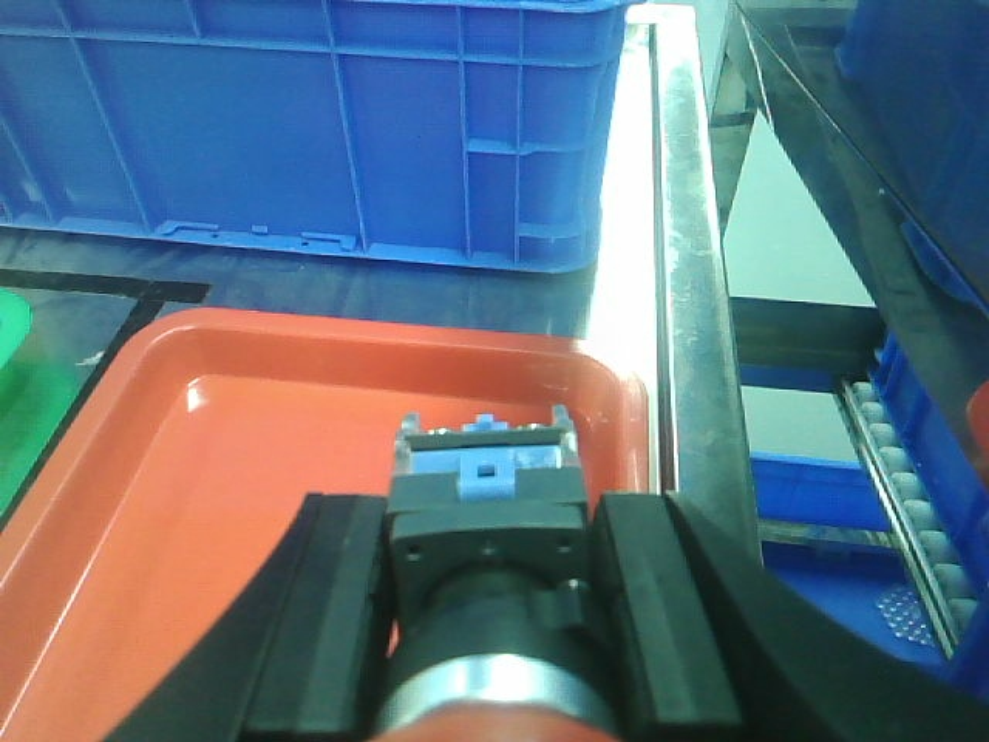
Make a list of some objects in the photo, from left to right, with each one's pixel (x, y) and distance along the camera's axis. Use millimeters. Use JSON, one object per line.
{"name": "orange plastic tray", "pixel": [201, 442], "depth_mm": 377}
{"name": "blue plastic crate", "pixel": [442, 132], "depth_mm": 406}
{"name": "blue plastic bin", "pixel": [855, 586], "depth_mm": 1082}
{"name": "metal roller track", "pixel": [918, 565], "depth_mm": 669}
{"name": "blue plastic bin", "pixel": [920, 68], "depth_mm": 496}
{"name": "blue plastic crate", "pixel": [954, 487], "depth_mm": 671}

